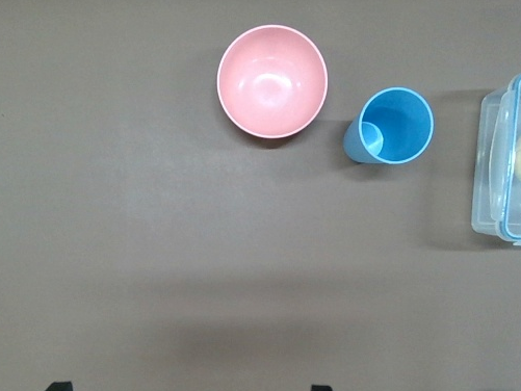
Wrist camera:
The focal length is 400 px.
Question: The pink bowl at pixel (271,74) is the target. Which way does the blue cup have to move in the image to reach it, right or left?
Answer: left

Question: Is the pink bowl at pixel (271,74) too wide to be grasped by fingers that can open only to 30 centimetres? Return a boolean.
Answer: False

